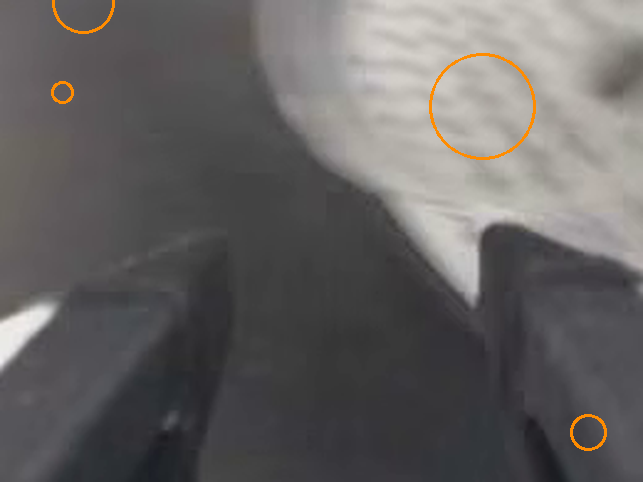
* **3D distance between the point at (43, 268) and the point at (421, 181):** 13.0 cm.
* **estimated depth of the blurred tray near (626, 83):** 32.7 cm.
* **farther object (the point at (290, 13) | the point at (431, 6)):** The point at (290, 13).
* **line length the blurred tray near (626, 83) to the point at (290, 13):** 12.2 cm.
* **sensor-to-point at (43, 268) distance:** 42.3 cm.
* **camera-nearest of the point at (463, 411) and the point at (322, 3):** The point at (463, 411).
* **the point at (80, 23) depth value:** 45.6 cm.
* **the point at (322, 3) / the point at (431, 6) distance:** 6.9 cm.
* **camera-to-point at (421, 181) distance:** 33.7 cm.
